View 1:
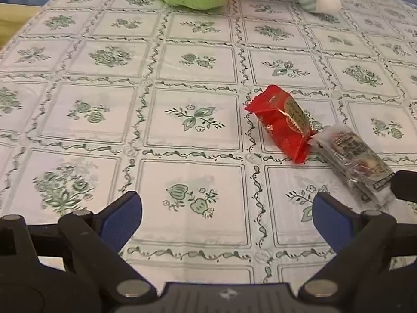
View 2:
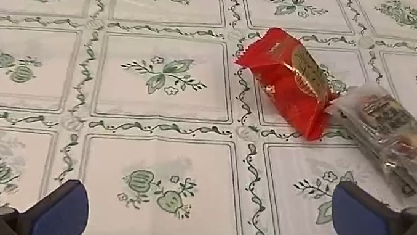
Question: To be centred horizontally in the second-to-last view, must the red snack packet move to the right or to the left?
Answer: left

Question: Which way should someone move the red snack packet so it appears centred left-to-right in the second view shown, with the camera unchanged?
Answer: left

